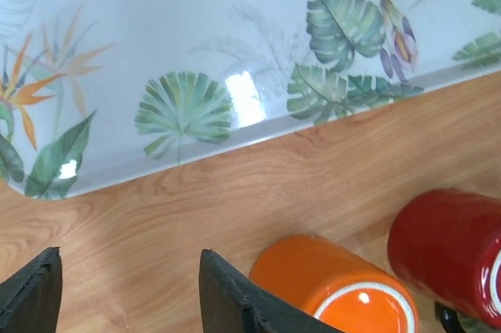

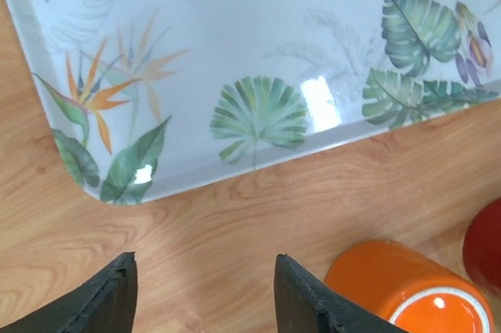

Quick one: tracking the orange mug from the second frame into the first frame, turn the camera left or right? left
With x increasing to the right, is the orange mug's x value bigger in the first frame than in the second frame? no
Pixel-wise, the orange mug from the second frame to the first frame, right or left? left
